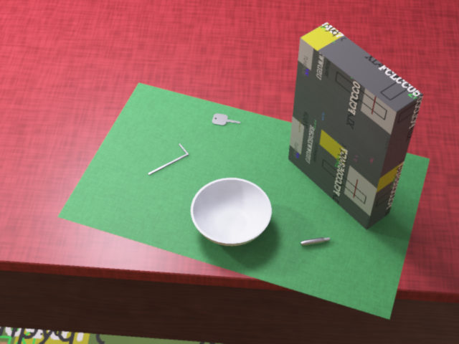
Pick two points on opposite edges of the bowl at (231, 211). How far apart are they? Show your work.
True size: about 13.0 cm
Edge pixels: (191, 211), (270, 211)
Size in the image = 270 - 191 = 79 px
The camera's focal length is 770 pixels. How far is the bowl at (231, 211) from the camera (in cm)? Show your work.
Distance from the camera = focal length * true size / size in the image = 770 * 13.0 / 79 = 126.7 cm
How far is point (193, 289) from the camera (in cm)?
209.4
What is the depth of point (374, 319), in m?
2.039
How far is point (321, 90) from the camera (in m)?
1.167
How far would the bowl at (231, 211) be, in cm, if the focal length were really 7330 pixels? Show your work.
Distance from the camera = focal length * true size / size in the image = 7330 * 13.0 / 79 = 1206.2 cm
